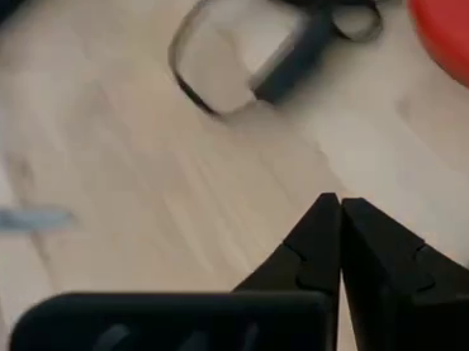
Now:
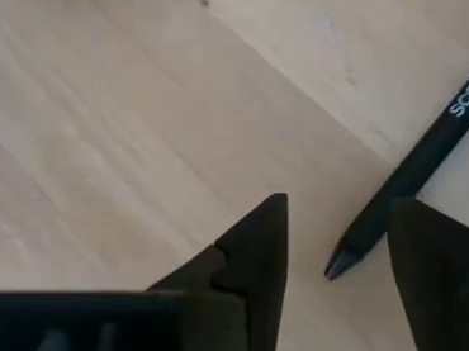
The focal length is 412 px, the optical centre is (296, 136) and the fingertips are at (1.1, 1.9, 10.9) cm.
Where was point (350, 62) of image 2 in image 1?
[413, 211]
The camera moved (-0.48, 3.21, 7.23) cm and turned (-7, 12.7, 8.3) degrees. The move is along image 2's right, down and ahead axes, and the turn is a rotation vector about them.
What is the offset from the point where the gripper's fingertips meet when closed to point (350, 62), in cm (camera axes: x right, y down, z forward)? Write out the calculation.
Same point in image 1: (413, 211)
Lens distortion: small
With the camera's turn undone = (413, 211) rotated by (7, -12.7, -8.3) degrees = (324, 148)
Parallax in y = 148 − 62 = 86 px
Pixels from centre = 148 − 136 = 12 px
Depth = (focal length × move down − pixels from centre × move ahead) ÷ parallax = (412 × 3.21 − 12 × 7.23) ÷ 86 = (1322.52 − 86.76) ÷ 86 = 1235.76 ÷ 86 = 14.4 cm
Right of the camera = (x − centre x) × depth ÷ focal length = (350 − 296) × 14.4 ÷ 412 = 1.9 cm
Down from the camera = (y − centre y) × depth ÷ focal length = (62 − 136) × 14.4 ÷ 412 = -2.6 cm
From the fingertips = (right, down, depth) − fingertips = (1.9, -2.6, 14.4) − (1.1, 1.9, 10.9) = (0.8, -4.5, 3.5) cm
Would closing now pinch that exact spot? no
